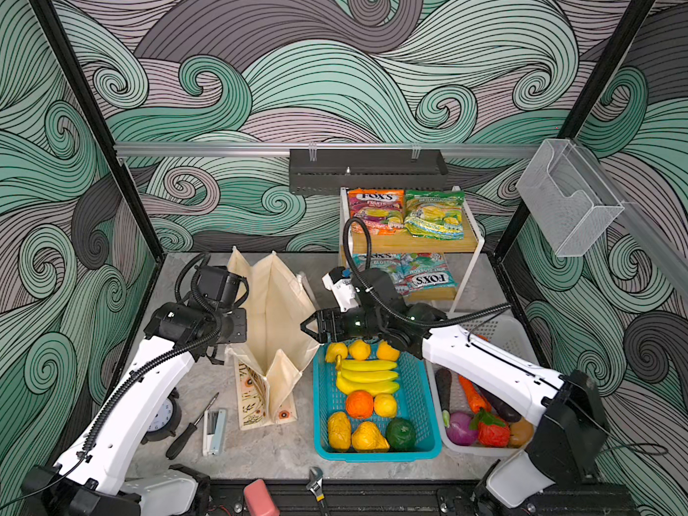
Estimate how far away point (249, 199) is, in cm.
111.8
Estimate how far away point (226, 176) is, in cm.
104.7
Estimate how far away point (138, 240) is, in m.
1.15
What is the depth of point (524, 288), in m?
1.15
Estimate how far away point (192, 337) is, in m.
0.49
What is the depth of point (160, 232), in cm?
120.7
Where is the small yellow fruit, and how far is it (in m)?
(385, 406), 0.839 m
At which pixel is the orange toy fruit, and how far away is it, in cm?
(359, 404), 83.2 cm
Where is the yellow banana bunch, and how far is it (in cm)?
(375, 377), 90.5 cm
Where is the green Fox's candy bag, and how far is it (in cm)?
(430, 214), 79.3 cm
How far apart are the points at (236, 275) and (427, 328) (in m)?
0.32
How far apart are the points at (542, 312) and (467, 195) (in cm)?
41.2
